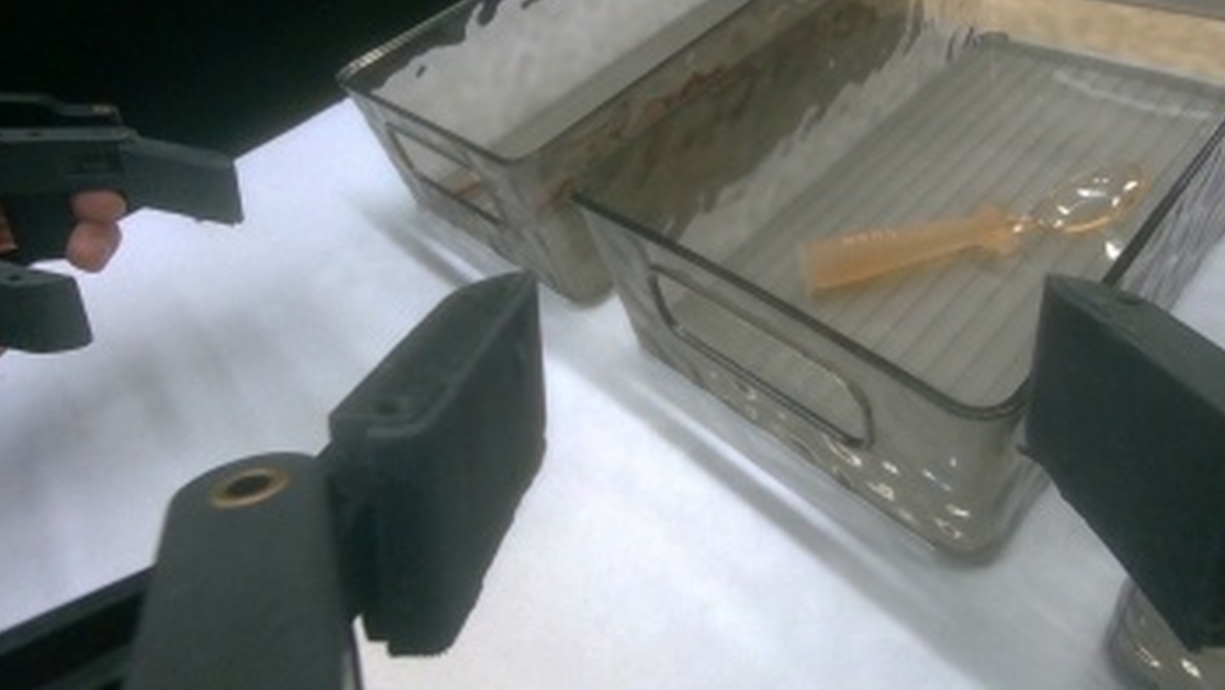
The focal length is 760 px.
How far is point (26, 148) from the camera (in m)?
0.250
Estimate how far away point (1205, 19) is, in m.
0.324
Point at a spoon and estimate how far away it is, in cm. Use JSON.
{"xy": [845, 260], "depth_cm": 28.4}
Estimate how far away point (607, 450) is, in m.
0.264
